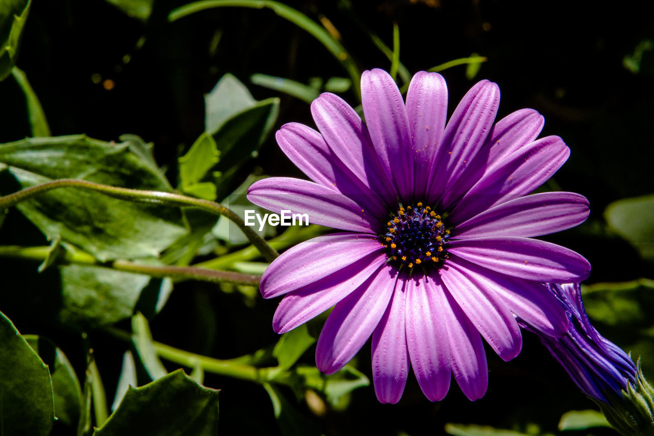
The width of the dark blue disc floret at (415, 237) is 1.2cm.
The span of the purple petal at (523, 258) from edge to edge is 0.7cm.
Tip to tip, the purple petal at (523, 258) measures about 2.6cm.
The z-distance from the camera to the dark blue disc floret at (415, 237) is 16.4cm.
The purple petal at (523, 258) has a depth from the camera of 14.8cm.
